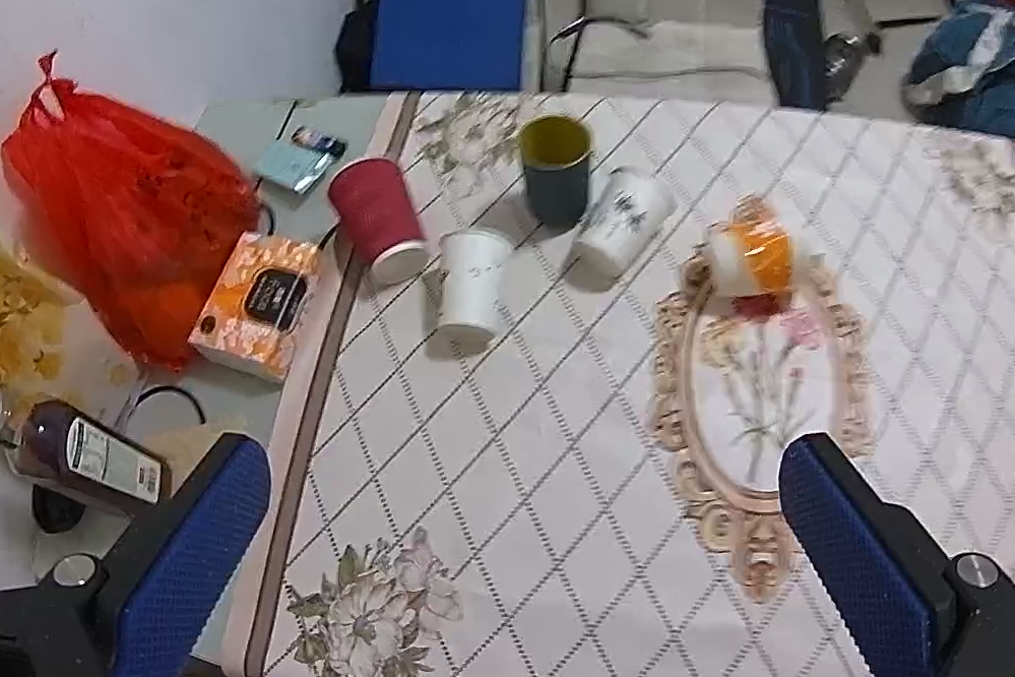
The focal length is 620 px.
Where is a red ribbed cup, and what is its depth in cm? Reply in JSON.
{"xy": [367, 194], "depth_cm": 58.9}
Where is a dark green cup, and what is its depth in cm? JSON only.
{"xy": [554, 144], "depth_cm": 59.9}
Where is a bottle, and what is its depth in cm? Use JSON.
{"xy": [57, 446], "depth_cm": 37.1}
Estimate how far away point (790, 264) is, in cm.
52.1
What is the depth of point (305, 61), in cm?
109.5
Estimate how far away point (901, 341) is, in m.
0.530
